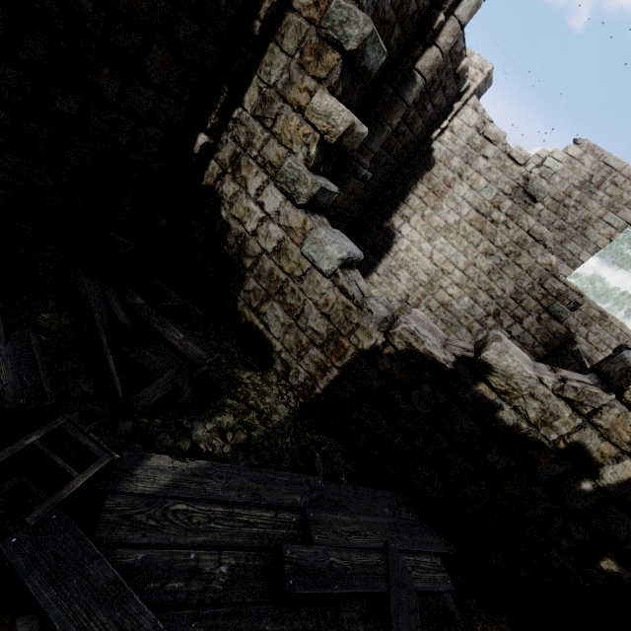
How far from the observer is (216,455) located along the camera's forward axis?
3.69m

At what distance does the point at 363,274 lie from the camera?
1408 cm

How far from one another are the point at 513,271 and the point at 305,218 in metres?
10.0

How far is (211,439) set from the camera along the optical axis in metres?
3.85

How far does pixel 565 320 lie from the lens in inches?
438

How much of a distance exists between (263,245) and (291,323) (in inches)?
54.2

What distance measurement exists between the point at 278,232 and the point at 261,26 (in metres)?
2.79

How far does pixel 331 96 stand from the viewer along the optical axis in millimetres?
4367

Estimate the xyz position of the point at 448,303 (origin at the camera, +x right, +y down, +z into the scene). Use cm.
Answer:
(533, -49, 1267)

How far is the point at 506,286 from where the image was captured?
11.7m

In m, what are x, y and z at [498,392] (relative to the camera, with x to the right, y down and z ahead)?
(2.30, 0.97, 3.96)

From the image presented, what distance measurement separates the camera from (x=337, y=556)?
10.8 feet

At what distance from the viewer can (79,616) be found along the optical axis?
6.62 feet

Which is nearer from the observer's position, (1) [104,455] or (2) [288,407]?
(1) [104,455]

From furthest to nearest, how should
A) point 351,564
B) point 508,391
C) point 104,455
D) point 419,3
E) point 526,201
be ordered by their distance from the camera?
point 526,201 > point 419,3 > point 508,391 > point 351,564 > point 104,455

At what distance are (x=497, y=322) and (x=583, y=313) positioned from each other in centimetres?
660

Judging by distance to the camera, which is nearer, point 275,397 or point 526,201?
point 275,397

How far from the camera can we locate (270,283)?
525 centimetres

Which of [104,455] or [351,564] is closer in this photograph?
[104,455]

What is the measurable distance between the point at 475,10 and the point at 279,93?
242 inches

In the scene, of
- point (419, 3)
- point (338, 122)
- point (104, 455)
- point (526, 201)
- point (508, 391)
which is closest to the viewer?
point (104, 455)

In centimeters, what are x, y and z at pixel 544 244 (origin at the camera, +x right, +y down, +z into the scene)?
(800, -250, 1102)

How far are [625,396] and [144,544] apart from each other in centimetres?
493
